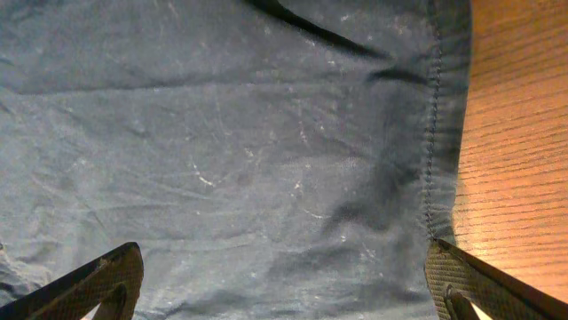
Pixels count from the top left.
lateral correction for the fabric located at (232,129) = left
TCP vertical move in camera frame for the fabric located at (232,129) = up
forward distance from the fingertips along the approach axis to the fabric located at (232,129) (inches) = 3.4
